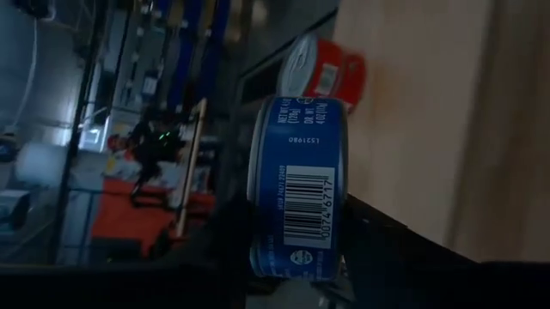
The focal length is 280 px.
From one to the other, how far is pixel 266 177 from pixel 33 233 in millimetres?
4515

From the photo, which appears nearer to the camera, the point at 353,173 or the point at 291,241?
the point at 291,241

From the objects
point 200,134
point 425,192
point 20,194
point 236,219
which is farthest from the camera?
point 20,194

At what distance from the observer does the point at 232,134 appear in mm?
2835

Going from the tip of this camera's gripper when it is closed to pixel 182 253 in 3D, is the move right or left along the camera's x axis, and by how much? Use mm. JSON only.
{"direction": "left", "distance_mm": 30}

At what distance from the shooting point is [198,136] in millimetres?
2381

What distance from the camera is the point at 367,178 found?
26.5 centimetres

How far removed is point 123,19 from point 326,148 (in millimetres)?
4778

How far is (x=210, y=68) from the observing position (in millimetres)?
3930

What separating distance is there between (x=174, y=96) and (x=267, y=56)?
1.486 metres

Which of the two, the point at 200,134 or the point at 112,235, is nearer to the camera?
the point at 200,134

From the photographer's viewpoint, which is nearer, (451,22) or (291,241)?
(291,241)

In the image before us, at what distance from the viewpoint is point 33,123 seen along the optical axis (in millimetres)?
3640

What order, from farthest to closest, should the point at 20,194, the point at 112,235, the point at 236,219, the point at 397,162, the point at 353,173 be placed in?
the point at 20,194, the point at 112,235, the point at 353,173, the point at 397,162, the point at 236,219

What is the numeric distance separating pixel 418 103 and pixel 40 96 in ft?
15.934

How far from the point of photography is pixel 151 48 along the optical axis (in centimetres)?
390.3

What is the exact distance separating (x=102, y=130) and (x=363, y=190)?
13.833 ft

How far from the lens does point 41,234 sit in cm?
337.3

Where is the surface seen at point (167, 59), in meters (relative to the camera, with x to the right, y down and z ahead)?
(-1.562, -1.386, 3.947)

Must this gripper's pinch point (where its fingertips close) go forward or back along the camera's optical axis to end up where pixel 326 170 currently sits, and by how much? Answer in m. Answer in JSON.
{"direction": "back", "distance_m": 0.019}

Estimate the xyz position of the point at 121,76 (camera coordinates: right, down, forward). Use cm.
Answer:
(-213.2, -110.0, 379.5)

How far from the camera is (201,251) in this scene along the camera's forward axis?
61 millimetres

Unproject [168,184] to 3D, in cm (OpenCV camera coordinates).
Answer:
(-108.3, 27.5, 278.8)

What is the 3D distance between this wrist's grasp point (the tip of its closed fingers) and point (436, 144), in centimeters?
14.7

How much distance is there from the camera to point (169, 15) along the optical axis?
398.0 cm

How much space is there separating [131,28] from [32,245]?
3.062 meters

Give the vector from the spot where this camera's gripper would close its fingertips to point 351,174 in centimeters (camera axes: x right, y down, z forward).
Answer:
(6.7, -0.1, 17.8)
